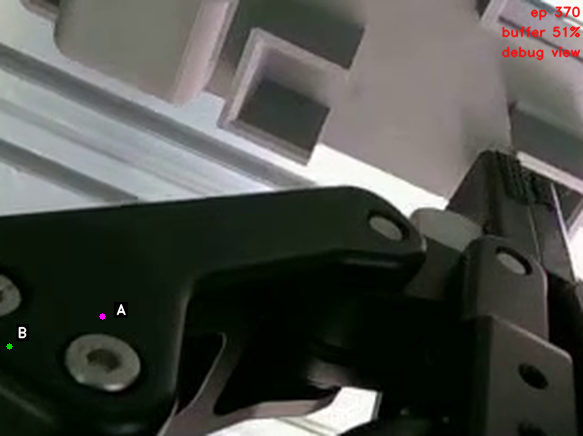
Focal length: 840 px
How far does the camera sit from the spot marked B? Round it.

~8cm

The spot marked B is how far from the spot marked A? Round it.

~1cm

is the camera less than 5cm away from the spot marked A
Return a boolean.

False

